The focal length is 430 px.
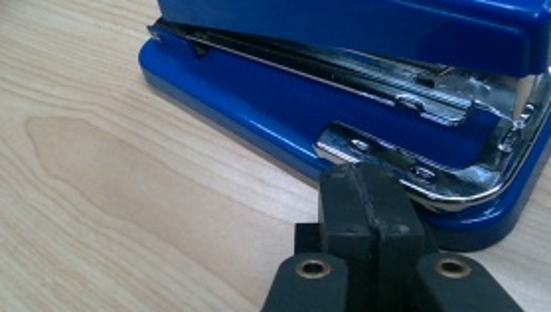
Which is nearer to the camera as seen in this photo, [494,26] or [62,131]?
[494,26]

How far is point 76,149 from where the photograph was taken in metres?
0.157

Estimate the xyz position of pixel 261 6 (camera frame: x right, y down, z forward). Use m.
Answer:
(-0.003, -0.038, 0.114)

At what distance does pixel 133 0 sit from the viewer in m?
0.203

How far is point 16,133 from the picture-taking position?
0.170m

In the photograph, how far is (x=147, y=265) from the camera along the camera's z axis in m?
0.122

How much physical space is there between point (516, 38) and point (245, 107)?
0.079 metres

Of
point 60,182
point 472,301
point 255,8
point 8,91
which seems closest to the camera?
point 472,301

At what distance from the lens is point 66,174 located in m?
0.151

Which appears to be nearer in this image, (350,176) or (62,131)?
(350,176)

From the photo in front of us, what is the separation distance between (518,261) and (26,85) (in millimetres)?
189

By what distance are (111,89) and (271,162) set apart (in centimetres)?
7.7

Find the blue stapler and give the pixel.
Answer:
(378,62)

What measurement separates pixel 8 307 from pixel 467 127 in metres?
0.136

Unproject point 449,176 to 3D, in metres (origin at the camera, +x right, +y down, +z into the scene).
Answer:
(0.041, 0.005, 0.097)

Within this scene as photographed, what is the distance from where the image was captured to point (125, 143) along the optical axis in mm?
152

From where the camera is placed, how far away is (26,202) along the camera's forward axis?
5.86 inches

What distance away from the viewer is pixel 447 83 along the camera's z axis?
4.17 inches
